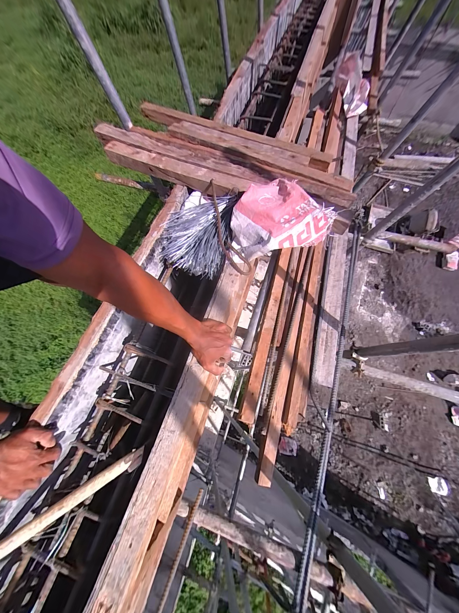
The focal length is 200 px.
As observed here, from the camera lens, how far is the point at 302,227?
1.633 ft

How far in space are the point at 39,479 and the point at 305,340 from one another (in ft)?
2.88

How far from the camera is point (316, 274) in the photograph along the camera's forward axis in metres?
1.01

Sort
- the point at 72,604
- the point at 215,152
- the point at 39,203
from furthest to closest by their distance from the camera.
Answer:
the point at 215,152
the point at 72,604
the point at 39,203

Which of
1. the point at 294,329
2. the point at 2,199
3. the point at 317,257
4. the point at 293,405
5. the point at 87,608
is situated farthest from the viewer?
the point at 317,257

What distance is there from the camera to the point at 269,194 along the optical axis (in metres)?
0.56

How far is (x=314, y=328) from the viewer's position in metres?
0.94

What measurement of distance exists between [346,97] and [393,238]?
980 millimetres

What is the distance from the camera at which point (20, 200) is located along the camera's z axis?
0.619 feet

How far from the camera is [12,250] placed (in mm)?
202

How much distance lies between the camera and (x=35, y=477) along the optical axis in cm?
42.5

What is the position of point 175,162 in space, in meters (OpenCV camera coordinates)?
(-0.183, -0.485, 0.691)

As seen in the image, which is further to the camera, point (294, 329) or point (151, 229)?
point (294, 329)

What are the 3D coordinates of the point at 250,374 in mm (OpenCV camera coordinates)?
(85, 273, 816)

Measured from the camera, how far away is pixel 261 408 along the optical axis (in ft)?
2.58

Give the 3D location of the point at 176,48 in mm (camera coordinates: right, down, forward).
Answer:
(-286, -1405, 1116)

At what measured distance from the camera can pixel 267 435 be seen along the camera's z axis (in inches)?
29.52

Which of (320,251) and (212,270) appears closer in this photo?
(212,270)

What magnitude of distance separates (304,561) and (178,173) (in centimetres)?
130.9

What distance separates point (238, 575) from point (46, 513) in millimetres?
2178

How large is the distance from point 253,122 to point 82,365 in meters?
1.18

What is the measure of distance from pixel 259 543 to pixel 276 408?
1.397 ft

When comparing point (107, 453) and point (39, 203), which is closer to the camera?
point (39, 203)
